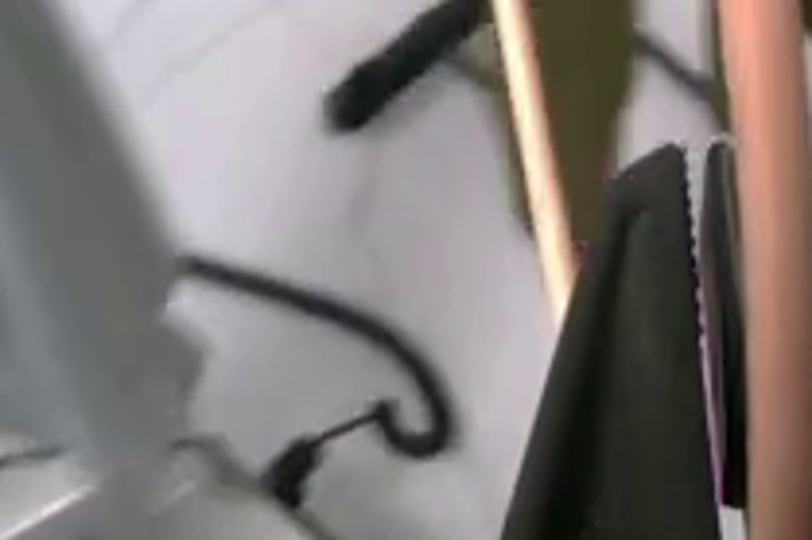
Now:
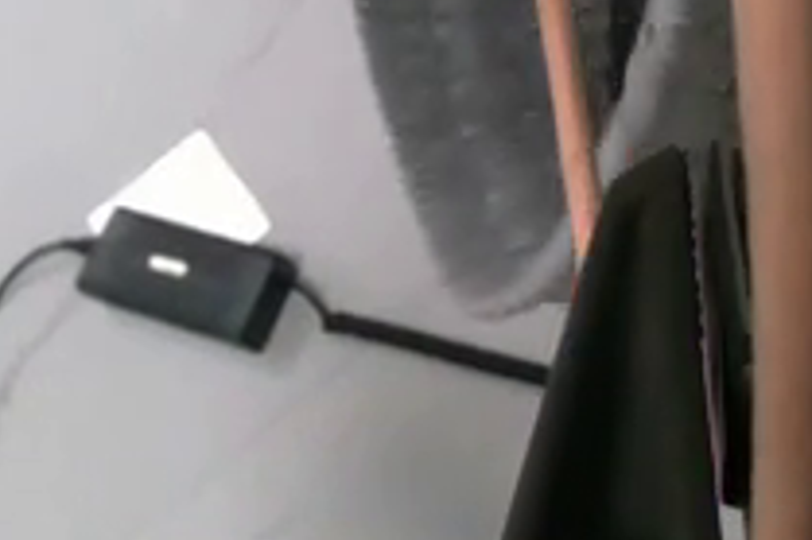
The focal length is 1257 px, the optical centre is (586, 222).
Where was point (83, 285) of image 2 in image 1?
out of view
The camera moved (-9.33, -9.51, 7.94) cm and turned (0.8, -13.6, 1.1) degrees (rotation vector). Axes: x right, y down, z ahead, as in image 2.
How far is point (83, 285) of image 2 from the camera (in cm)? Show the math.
In image 1: out of view, so can't triangulate
Estimated depth ≈ 130.7 cm
